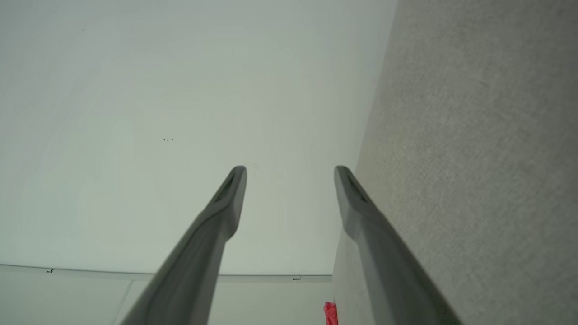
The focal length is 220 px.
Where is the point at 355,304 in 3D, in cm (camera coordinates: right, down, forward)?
(12.9, 27.4, 41.3)

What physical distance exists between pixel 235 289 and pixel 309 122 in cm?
89.1

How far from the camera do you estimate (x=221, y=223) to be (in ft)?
0.261

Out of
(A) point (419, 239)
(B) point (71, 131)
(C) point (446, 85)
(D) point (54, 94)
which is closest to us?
(C) point (446, 85)

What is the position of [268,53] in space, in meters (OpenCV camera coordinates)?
(-0.045, -0.251, 0.513)

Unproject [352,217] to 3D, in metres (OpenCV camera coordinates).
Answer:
(0.024, 0.021, 0.082)

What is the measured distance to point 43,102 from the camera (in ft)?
1.948

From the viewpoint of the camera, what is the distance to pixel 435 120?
200 mm

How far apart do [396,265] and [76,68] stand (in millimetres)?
795

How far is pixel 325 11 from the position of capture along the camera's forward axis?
1.517 feet

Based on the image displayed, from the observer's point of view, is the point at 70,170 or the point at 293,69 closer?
the point at 293,69

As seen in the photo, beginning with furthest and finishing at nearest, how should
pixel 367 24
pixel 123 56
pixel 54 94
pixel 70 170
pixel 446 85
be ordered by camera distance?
1. pixel 70 170
2. pixel 54 94
3. pixel 123 56
4. pixel 367 24
5. pixel 446 85

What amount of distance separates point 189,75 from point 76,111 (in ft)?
1.226

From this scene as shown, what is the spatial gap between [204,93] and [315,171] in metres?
0.395

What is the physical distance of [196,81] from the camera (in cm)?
55.6

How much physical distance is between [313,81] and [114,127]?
59.1cm

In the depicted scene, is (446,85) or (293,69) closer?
(446,85)

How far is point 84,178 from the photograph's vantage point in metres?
0.754

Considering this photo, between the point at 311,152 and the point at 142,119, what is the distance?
497mm

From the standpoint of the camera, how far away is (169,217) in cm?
85.6

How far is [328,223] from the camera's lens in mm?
849

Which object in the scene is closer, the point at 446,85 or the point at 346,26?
the point at 446,85

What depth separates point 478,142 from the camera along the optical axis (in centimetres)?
15.3
